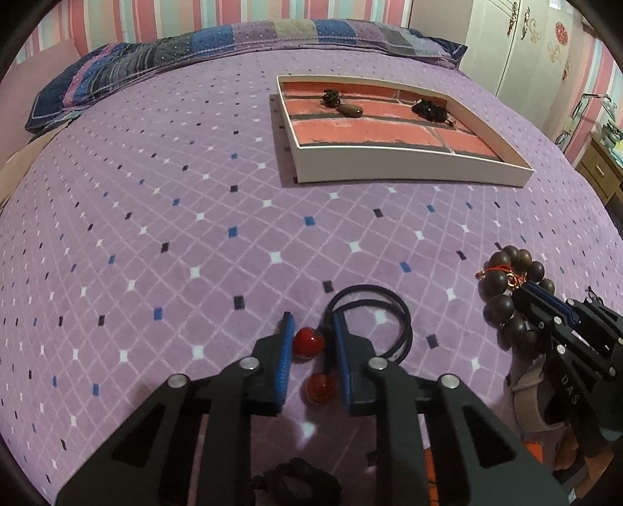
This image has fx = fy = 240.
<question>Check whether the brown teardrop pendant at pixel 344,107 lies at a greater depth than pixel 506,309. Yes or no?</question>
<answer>Yes.</answer>
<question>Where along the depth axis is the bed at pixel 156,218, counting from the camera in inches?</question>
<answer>About 6.6 in.</answer>
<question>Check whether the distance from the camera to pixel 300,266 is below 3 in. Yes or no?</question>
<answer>No.</answer>
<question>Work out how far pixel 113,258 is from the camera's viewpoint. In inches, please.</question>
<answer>About 5.6 in.</answer>
